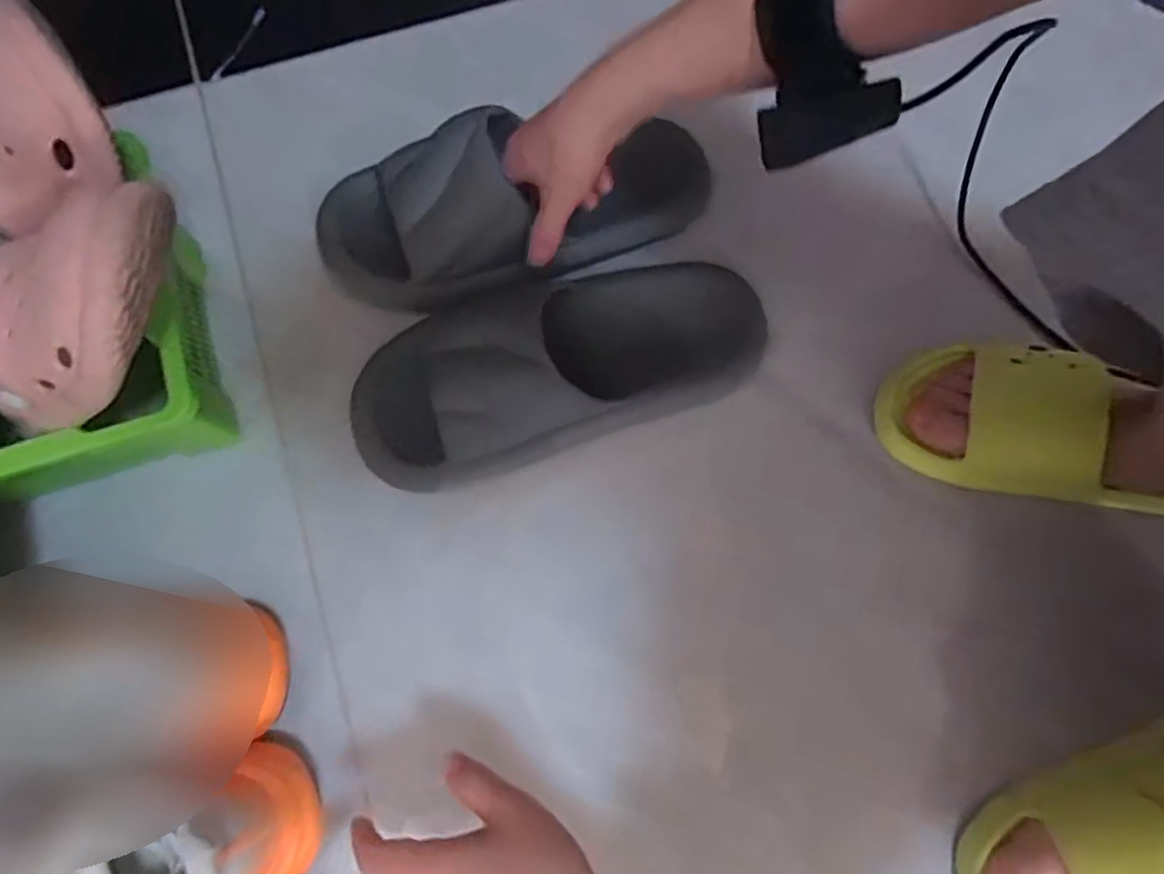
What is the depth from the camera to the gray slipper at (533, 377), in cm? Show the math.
Edge pixels: (351, 431), (757, 296)
Physical size parallel to the image plane ≈ 30.9 cm
Apparent size = √((757 − 351)² + (431 − 296)²) = 428 px
Focal length ≈ 660 px
Depth = focal length × physical size / apparent size = 660 × 30.9 / 428 = 47.6 cm
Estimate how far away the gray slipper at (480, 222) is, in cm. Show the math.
Edge pixels: (317, 246), (697, 142)
Physical size parallel to the image plane ≈ 29.2 cm
Apparent size = √((697 − 317)² + (246 − 142)²) = 394 px
Depth = focal length × physical size / apparent size = 660 × 29.2 / 394 = 48.9 cm
